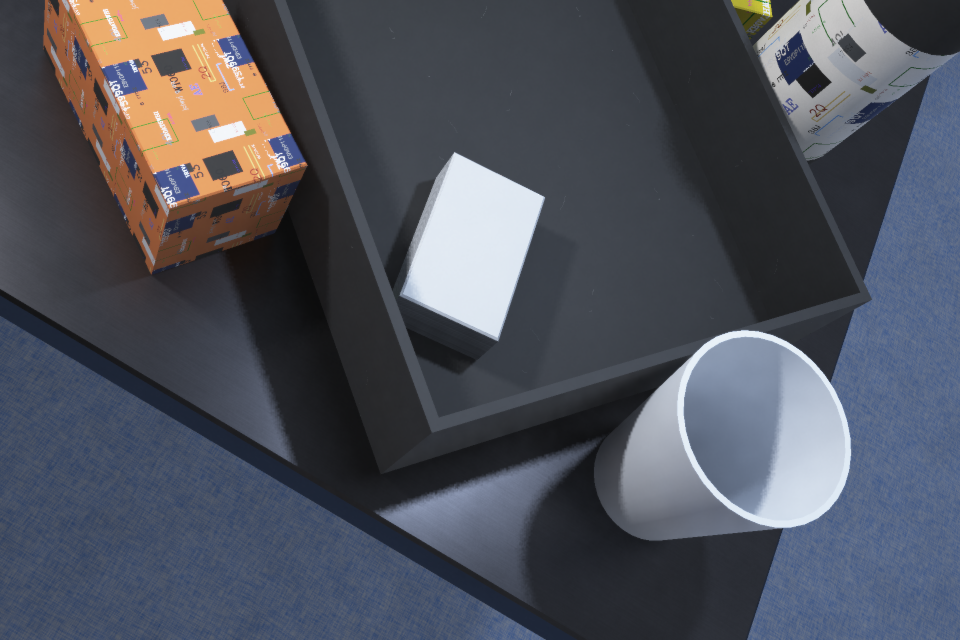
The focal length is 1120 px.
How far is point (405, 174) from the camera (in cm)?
59.0
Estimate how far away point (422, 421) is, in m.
0.471
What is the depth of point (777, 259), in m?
0.629
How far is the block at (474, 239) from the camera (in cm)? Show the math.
Physical size ~ 9.2 cm
Edge pixels: (435, 340), (499, 175)
Size in the image = sqrt((499 - 435)**2 + (340 - 175)**2) = 177 px
Distance from the camera = focal length * physical size / size in the image = 1120 * 9.2 / 177 = 58.2 cm
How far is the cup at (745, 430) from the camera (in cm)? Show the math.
Physical size ~ 12.0 cm
Edge pixels: (601, 445), (846, 420)
Size in the image = sqrt((846 - 601)**2 + (445 - 420)**2) = 246 px
Distance from the camera = focal length * physical size / size in the image = 1120 * 12.0 / 246 = 54.6 cm
